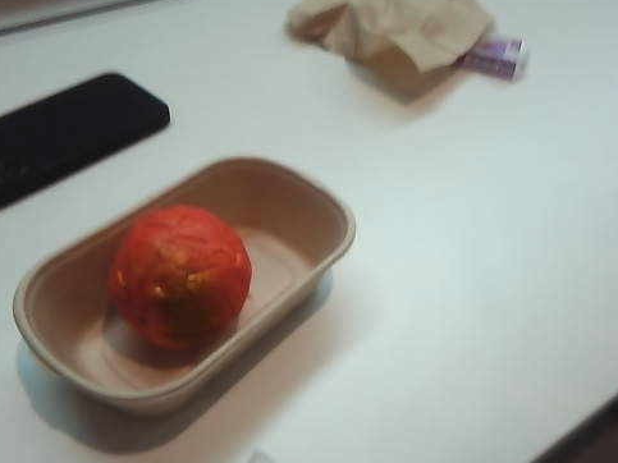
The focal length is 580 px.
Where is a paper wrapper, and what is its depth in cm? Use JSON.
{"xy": [360, 21], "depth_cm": 55.4}
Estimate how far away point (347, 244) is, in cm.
32.1
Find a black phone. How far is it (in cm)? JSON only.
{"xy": [7, 157], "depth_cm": 41.5}
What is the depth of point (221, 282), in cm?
29.1
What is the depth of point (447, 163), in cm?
45.8
